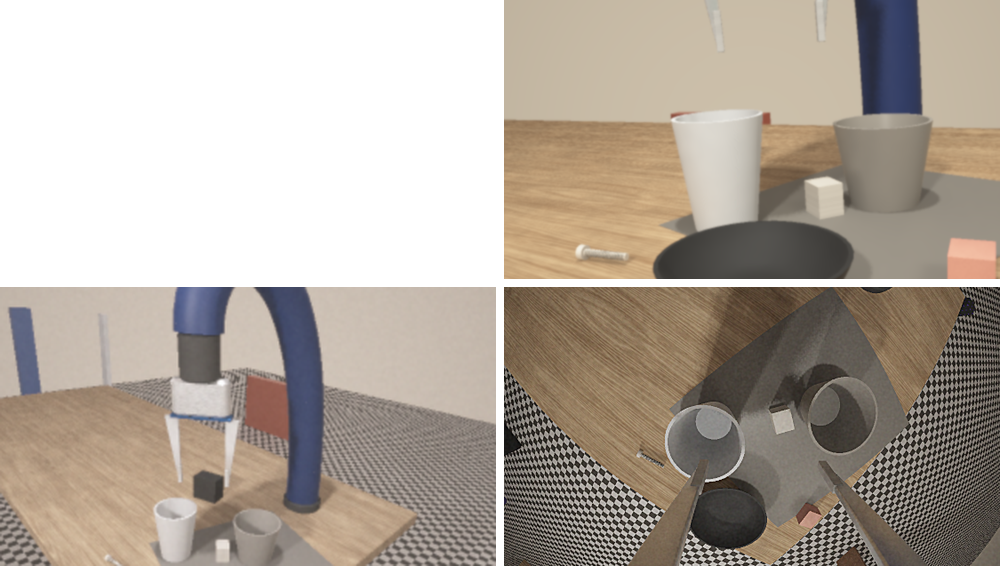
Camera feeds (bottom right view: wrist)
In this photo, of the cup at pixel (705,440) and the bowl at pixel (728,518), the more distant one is the bowl.
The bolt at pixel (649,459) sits 30.4cm from the camera.
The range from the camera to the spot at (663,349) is 27.4cm.
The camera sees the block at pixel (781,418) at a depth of 27.9cm.
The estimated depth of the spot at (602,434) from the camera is 29.7cm.
